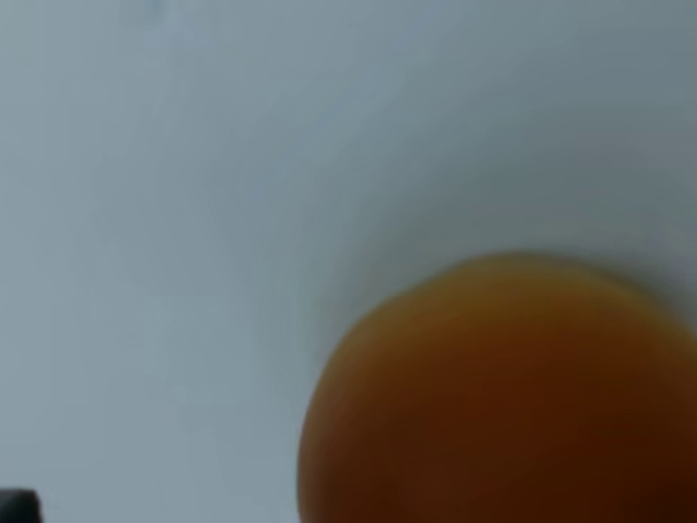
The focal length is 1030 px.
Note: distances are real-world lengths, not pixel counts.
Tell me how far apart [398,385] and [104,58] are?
3.01 inches

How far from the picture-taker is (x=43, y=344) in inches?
7.58

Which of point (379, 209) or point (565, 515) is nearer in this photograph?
point (565, 515)

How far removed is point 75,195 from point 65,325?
0.081 feet

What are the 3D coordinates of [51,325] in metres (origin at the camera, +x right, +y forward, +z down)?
(-0.055, 0.191, 0.012)

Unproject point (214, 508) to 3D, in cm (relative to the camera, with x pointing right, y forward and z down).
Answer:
(-2.6, 20.1, 4.8)

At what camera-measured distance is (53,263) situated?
0.188 metres

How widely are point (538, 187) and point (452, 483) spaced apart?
0.059 meters

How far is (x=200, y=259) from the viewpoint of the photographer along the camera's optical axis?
7.30 inches

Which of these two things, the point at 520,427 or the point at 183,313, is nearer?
the point at 520,427

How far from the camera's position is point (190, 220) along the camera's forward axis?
18.4 cm

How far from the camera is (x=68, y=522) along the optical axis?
204 millimetres

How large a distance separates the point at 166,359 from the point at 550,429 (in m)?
0.079

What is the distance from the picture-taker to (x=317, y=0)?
17.2 cm

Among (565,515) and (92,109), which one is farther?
(92,109)

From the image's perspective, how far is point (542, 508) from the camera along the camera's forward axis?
0.462 ft

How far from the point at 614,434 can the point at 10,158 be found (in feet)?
0.370

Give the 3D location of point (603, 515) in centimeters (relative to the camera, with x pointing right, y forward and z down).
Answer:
(3.5, 14.1, 3.5)

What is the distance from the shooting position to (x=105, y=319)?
0.190 metres

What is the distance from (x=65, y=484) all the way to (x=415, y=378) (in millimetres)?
86

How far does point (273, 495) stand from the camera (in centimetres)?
19.9
